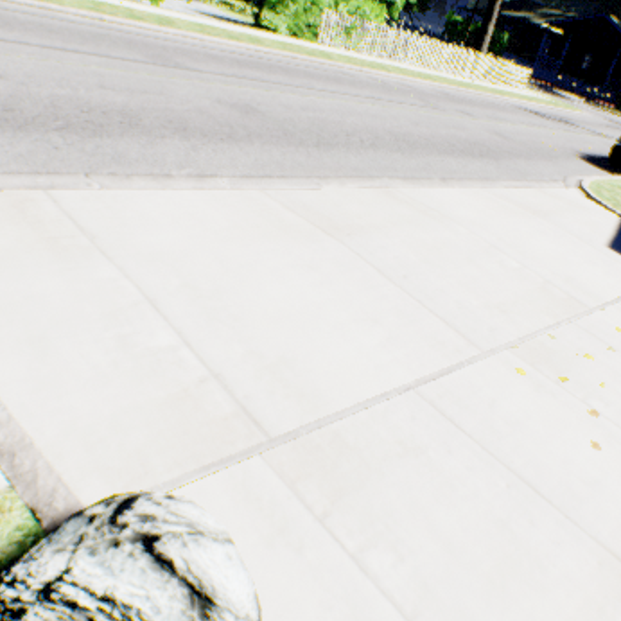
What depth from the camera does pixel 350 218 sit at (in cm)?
632

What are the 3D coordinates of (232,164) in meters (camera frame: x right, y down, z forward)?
(-0.87, -1.75, 7.03)

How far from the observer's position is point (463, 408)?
3.84 m

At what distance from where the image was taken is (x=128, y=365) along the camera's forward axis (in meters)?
3.49

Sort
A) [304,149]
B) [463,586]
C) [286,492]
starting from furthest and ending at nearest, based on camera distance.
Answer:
[304,149], [286,492], [463,586]

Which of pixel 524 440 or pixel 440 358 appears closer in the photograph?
pixel 524 440

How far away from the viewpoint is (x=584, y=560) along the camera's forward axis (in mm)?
2884

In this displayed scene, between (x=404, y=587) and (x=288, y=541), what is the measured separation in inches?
22.4

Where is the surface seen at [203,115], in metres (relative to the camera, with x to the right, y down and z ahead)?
(-1.47, -2.83, 8.62)

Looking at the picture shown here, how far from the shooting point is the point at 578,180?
39.6ft

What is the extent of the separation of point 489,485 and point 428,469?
0.37 meters

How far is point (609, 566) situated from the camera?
9.45ft

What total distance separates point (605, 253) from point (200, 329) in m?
6.27

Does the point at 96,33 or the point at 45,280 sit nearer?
the point at 45,280

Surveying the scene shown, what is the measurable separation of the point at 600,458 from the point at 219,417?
2506 mm

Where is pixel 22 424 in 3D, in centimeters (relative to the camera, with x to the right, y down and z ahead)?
(-132, 53, 299)

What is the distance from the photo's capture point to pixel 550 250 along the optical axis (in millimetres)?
7136

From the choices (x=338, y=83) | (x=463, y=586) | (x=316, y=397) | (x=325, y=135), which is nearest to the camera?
(x=463, y=586)

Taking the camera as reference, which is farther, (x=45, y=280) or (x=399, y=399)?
(x=45, y=280)

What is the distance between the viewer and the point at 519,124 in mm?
17772

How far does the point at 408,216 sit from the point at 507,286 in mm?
1609

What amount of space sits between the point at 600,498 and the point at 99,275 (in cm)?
359

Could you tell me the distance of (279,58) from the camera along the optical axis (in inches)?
625
